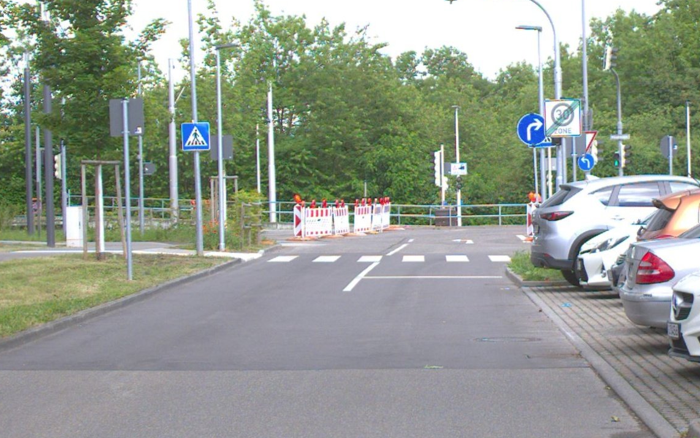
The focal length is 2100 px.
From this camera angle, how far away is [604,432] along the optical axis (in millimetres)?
13748

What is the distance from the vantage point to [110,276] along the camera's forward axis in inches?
1319

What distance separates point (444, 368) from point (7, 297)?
33.4 ft

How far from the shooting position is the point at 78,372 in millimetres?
18172

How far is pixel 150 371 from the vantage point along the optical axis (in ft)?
60.0

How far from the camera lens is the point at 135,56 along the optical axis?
40.6 m

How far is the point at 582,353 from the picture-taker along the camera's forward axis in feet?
65.7

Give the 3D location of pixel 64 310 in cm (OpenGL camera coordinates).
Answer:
(-339, -108, -2511)

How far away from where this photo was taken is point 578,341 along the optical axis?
21.5 metres

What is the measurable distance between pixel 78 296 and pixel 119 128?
12.8m

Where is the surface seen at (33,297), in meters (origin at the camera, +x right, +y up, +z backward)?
(-4.20, -1.03, -28.09)

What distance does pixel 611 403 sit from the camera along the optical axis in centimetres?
1555

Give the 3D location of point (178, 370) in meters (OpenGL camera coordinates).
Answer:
(-1.49, -1.31, -18.38)

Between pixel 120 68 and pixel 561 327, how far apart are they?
1887cm

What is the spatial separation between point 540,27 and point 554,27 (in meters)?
0.29

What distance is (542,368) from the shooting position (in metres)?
18.4
